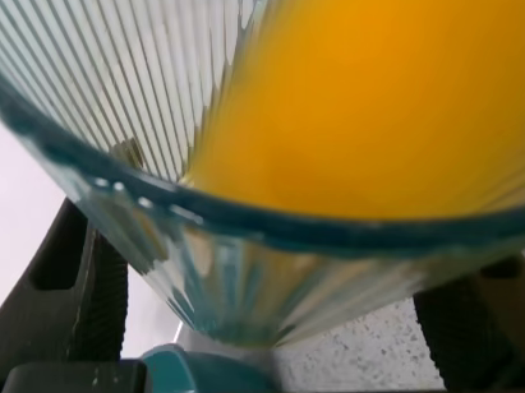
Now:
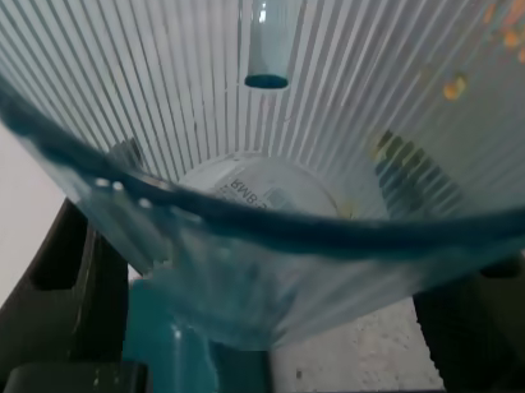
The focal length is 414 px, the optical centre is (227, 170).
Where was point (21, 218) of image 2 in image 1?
hidden
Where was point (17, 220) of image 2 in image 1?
hidden
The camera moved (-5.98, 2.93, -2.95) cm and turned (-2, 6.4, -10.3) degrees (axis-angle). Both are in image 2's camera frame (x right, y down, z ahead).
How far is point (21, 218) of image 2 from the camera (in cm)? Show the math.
In image 1: hidden, so can't triangulate
Depth by eye ≈ 43.4 cm
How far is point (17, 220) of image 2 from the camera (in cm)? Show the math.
In image 1: hidden, so can't triangulate
Depth by eye ≈ 43.4 cm
